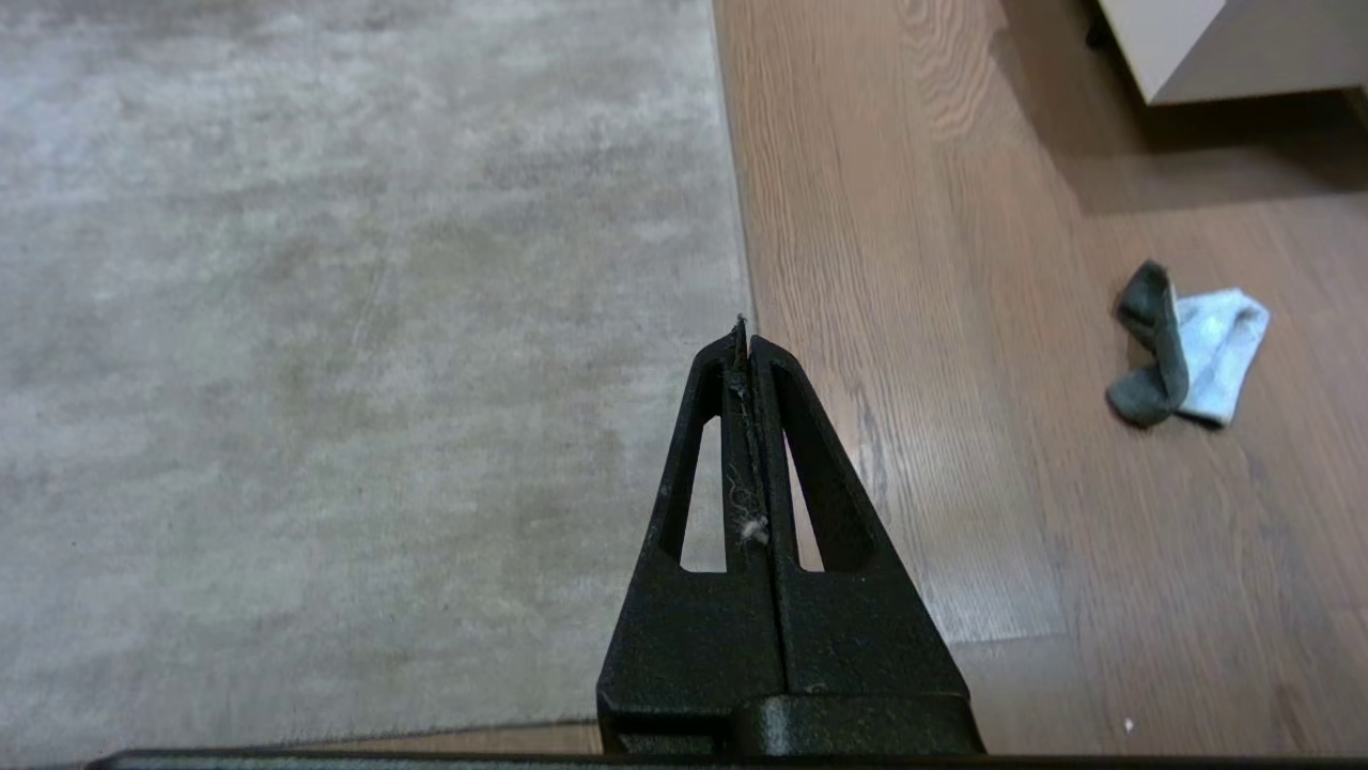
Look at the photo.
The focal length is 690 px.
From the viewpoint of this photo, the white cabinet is 726 mm away.
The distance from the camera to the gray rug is 801 mm.
